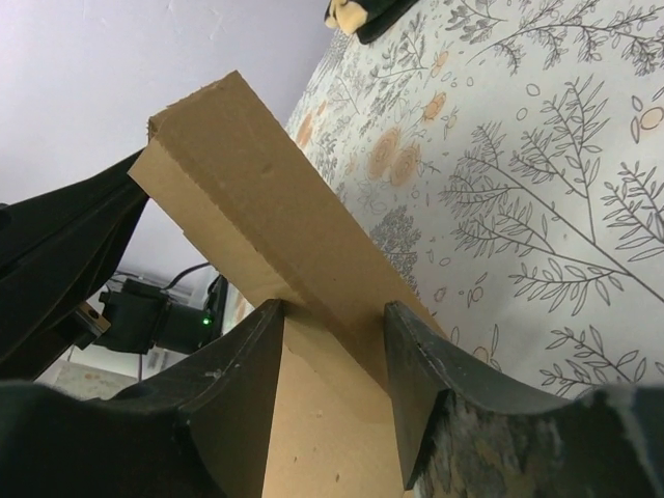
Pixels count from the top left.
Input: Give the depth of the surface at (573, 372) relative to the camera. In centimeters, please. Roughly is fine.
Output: 13 centimeters
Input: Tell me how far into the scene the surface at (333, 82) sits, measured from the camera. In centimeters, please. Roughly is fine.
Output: 52 centimeters
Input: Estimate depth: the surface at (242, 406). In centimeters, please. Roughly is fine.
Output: 9 centimeters
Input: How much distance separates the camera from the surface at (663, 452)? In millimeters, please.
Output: 30 millimeters
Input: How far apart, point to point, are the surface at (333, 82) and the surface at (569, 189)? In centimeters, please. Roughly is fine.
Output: 41 centimeters
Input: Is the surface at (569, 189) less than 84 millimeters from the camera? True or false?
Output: False
